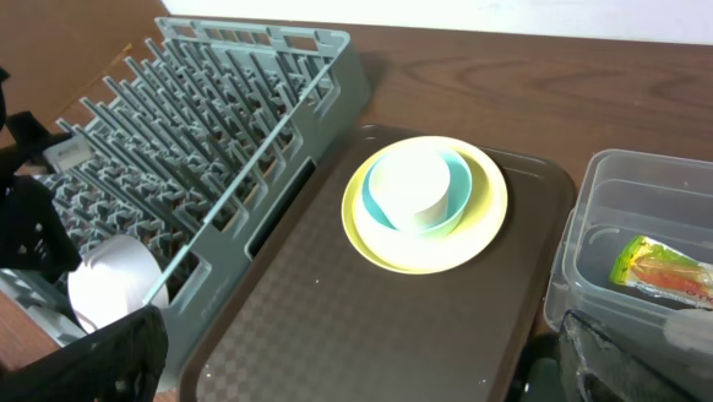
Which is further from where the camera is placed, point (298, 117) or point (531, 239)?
point (298, 117)

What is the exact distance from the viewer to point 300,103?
48.1 centimetres

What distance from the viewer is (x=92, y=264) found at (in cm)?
40.2

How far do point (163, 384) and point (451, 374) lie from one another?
29.5 centimetres

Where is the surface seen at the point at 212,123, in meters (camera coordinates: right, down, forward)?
(-0.239, -0.130, 0.659)

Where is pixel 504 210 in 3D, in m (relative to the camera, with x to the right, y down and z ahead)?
(0.156, 0.010, 0.420)

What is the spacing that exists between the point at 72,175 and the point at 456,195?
614mm

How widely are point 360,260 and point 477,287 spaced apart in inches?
5.01

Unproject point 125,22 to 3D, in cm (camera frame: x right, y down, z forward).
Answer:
(-53.2, -41.1, 90.5)

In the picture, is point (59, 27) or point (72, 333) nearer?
point (72, 333)

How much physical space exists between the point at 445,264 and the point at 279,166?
0.226 metres

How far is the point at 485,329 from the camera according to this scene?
0.368 m

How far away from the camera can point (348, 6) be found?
0.711 m

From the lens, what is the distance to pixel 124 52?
91.4 cm

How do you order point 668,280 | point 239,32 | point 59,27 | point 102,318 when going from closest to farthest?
1. point 668,280
2. point 102,318
3. point 239,32
4. point 59,27

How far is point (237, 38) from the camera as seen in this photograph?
2.132 ft

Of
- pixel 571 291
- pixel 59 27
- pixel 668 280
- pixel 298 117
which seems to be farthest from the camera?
pixel 59 27

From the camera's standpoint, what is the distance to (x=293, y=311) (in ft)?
1.412

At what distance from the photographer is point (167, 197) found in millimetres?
572

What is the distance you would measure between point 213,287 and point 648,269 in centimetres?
41.8

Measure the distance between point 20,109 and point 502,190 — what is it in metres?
0.910

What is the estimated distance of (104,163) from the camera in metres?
0.633

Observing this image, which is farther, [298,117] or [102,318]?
[298,117]
